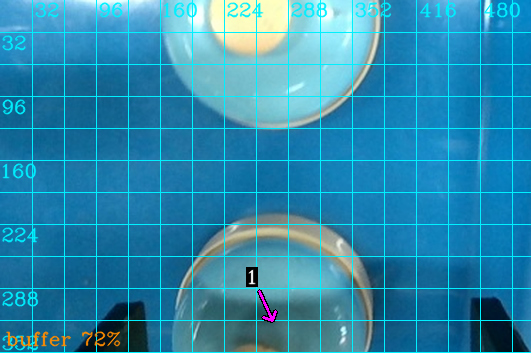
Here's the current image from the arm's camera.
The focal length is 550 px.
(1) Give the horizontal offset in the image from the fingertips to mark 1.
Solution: left: 0.4in
